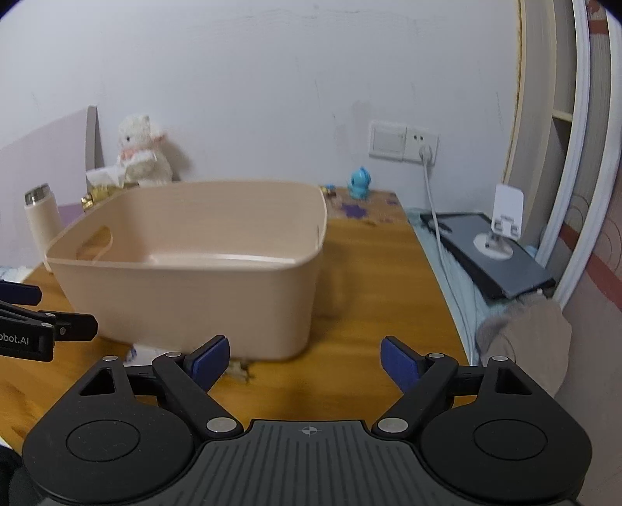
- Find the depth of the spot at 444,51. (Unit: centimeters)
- 47.4 cm
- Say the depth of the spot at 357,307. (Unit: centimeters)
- 33.7 cm
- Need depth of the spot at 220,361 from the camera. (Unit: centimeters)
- 11.6 cm
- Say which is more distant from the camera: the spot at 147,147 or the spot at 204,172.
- The spot at 204,172
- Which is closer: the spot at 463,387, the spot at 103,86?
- The spot at 463,387
